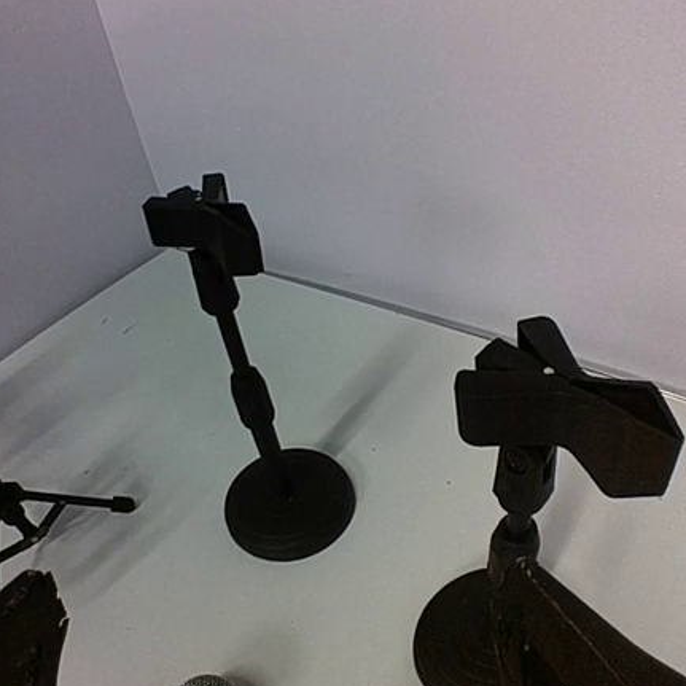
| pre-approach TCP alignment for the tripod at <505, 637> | right by 0.044 m, down by 0.004 m |
